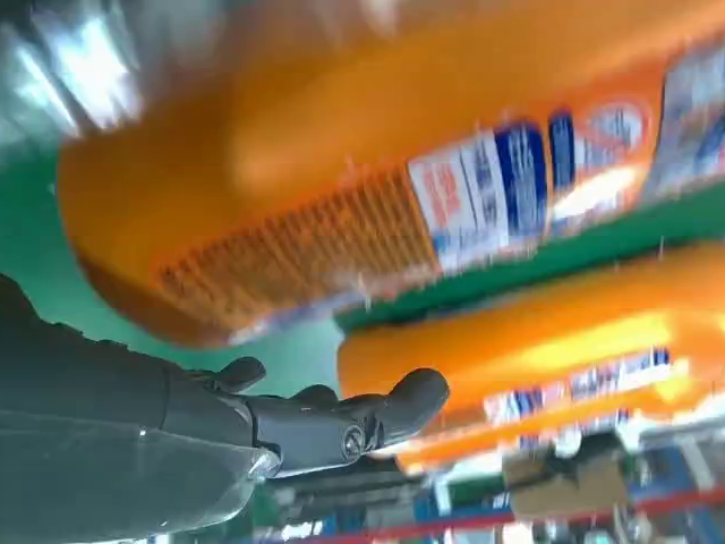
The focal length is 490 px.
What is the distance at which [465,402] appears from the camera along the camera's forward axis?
28.2 cm

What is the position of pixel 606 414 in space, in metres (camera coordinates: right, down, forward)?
(0.180, 0.106, 0.377)

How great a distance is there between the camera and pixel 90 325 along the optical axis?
279 mm

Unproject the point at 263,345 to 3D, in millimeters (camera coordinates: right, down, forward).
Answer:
(-69, 50, 333)

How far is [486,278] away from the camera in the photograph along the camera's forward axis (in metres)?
0.30

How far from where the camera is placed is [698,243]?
297mm

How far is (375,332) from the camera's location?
314mm

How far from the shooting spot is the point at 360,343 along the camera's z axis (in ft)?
1.02

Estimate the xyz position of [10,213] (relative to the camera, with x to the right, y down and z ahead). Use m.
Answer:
(-0.139, -0.023, 0.181)

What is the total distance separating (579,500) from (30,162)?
3.584 ft

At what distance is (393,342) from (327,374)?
0.406 ft

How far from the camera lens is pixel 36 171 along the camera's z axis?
16.5 centimetres

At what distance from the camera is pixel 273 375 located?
388mm

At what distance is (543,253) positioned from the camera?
281 millimetres
